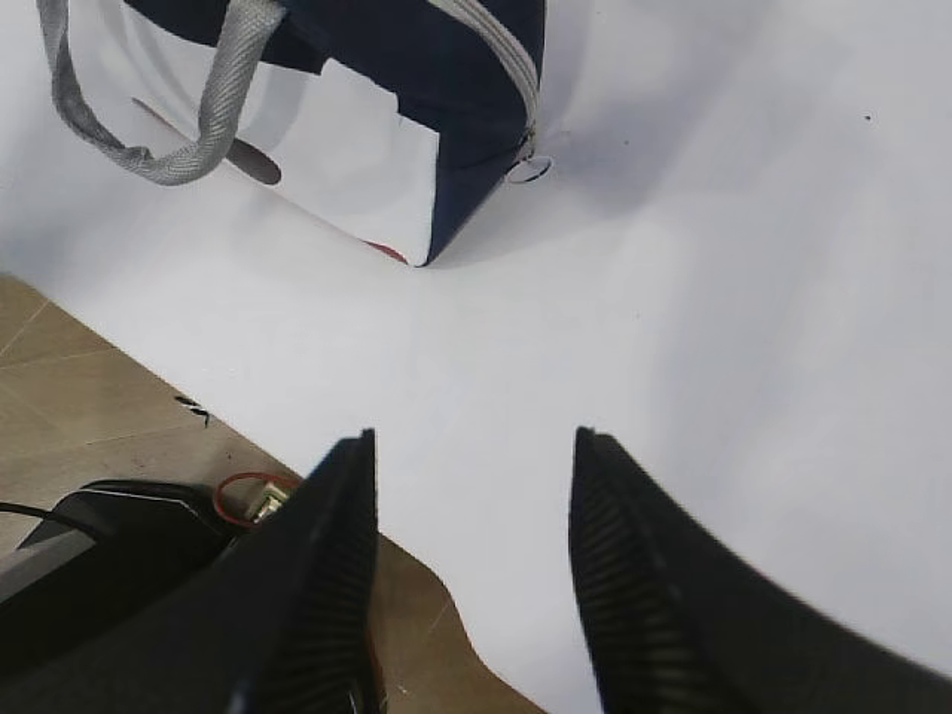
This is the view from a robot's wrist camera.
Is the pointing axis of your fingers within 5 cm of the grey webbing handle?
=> Nope.
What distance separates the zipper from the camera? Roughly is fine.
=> The depth is 31 cm.
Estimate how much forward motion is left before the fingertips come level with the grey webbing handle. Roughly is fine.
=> Roughly 21 cm ahead of the tips.
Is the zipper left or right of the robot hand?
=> Right, judging by the image.
